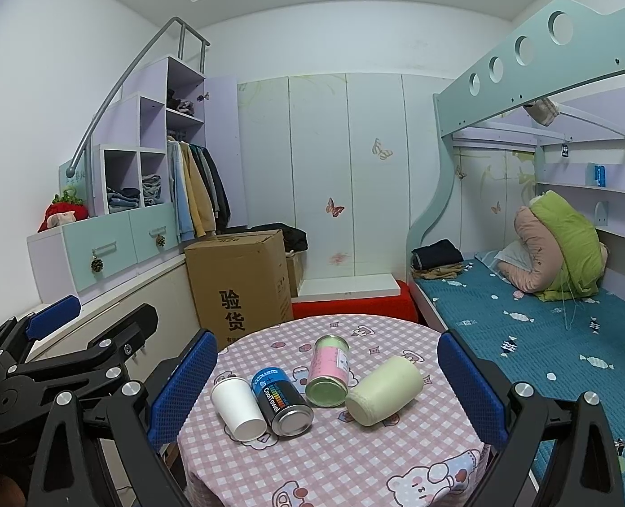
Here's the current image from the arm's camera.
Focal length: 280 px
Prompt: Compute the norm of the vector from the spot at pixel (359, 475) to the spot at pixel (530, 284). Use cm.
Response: 142.7

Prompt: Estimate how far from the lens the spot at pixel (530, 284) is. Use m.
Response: 1.150

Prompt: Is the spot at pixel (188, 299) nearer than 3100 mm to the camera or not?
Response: Yes

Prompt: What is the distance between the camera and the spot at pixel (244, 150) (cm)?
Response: 180.7

